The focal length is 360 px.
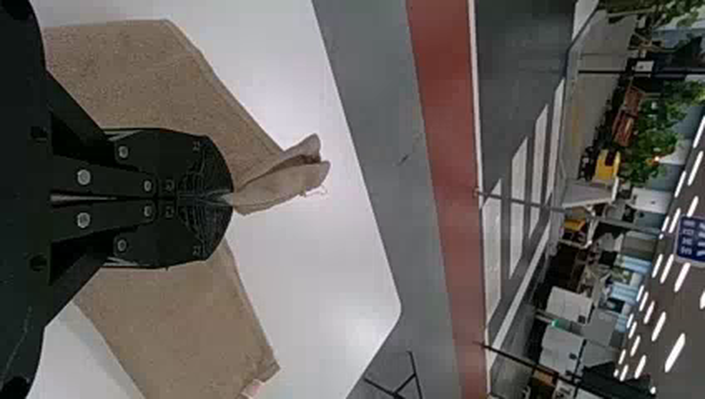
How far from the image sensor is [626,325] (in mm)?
7768

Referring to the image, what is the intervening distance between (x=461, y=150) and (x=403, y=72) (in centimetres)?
116.7

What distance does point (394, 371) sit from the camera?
3036 mm

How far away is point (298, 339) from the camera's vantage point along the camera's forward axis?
0.645 m

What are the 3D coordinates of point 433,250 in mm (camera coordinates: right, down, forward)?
(692, 449, 3103)

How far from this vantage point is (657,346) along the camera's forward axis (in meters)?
6.670

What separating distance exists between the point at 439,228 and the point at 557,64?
3.733 meters

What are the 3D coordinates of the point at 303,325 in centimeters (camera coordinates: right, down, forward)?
(-8.9, 22.8, 64.7)

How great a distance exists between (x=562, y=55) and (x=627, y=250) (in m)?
5.341

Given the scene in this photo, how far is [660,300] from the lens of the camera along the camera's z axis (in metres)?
7.060

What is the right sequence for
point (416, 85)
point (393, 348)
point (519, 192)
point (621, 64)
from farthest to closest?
point (621, 64) → point (519, 192) → point (393, 348) → point (416, 85)

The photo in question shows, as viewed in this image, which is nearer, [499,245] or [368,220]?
[368,220]

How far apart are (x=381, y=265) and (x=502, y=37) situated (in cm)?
327.7

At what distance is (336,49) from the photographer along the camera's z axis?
1.735m

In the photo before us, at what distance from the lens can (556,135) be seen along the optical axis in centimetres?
598.6

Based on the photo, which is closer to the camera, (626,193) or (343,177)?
(343,177)

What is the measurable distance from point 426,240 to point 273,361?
8.194ft

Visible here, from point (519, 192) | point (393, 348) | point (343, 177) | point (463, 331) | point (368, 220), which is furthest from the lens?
point (519, 192)

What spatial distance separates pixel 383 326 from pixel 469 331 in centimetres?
404.3

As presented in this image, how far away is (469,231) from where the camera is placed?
12.151 feet

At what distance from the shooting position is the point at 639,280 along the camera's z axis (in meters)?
7.913

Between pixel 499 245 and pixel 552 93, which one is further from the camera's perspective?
pixel 552 93

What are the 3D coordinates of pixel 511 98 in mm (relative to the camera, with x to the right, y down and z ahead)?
(1697, -1063, 3837)
